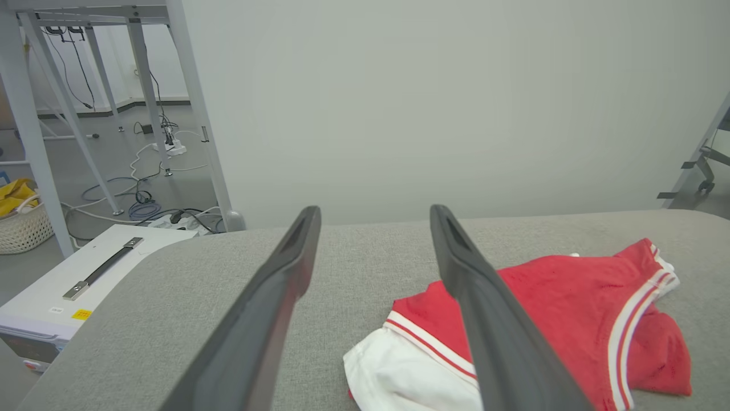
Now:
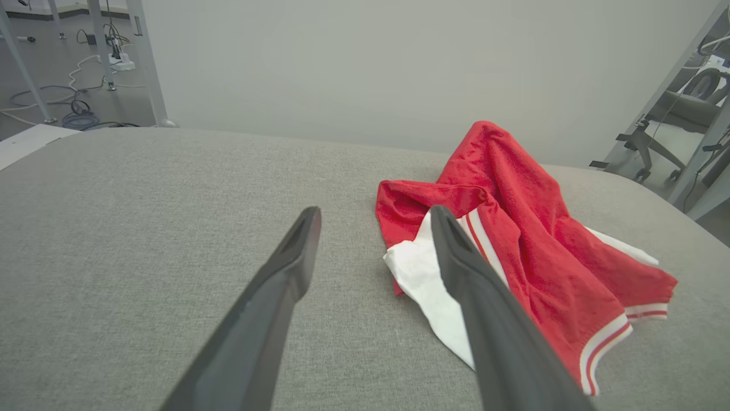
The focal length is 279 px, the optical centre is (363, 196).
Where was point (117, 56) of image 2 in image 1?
[170, 142]
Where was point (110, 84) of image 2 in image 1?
[167, 170]
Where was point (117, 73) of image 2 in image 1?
[171, 158]
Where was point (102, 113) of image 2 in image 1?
[162, 200]
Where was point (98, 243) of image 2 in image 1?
hidden
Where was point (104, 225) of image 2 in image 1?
hidden
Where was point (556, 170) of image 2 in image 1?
[636, 221]
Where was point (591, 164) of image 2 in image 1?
[658, 196]
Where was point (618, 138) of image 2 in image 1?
[684, 166]
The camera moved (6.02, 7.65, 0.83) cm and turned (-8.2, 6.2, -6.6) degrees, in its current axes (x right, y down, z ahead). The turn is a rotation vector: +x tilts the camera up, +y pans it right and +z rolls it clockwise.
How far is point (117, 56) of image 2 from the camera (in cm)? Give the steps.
Match in image 1: (170, 142)
Lens distortion: too large to triangulate
Depth ≈ 149.6 cm
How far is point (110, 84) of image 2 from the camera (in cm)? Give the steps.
Match in image 1: (167, 170)
Lens distortion: too large to triangulate
Depth ≈ 127.0 cm
